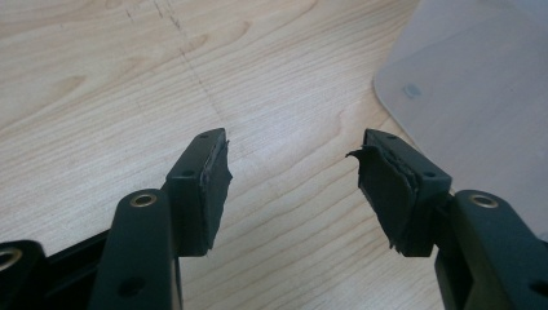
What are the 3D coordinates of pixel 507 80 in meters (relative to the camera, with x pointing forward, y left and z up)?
(0.120, -0.101, 0.032)

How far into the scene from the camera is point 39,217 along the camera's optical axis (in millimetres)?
137

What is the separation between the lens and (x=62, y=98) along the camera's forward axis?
0.539 feet

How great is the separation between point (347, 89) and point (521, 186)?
0.11m

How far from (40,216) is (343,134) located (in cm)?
16.9

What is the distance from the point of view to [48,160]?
149 millimetres

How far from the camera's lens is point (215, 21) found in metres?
0.20

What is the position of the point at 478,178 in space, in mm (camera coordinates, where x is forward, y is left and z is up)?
(153, -112, -13)

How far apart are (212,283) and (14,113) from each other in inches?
5.79

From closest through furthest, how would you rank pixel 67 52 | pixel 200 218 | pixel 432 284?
pixel 200 218 → pixel 432 284 → pixel 67 52

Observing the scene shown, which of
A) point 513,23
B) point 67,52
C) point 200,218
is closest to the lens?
point 200,218

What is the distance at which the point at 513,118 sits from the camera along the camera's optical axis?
12.5 cm

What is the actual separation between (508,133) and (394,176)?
3.37 inches

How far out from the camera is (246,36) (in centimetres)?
20.1

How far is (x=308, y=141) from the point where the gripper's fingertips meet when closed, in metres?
0.07

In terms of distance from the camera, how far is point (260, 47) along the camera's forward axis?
19.9cm

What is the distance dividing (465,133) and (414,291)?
8.6 centimetres

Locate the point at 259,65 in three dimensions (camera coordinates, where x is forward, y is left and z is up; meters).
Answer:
(0.192, 0.010, 0.062)

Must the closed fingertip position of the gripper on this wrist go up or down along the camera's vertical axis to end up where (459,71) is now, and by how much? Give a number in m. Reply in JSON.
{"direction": "up", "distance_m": 0.036}

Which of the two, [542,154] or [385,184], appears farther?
[542,154]

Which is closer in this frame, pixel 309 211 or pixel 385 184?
pixel 385 184

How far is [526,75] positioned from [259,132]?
0.417 feet

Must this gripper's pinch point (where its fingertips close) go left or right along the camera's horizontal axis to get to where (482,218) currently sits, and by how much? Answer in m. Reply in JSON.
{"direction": "right", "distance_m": 0.043}

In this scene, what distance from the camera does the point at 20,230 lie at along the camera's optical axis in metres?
0.13

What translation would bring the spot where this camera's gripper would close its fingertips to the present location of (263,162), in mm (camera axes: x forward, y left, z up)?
(55, 11, -9)

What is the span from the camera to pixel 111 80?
17.4cm

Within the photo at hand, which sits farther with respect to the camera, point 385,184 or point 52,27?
point 52,27
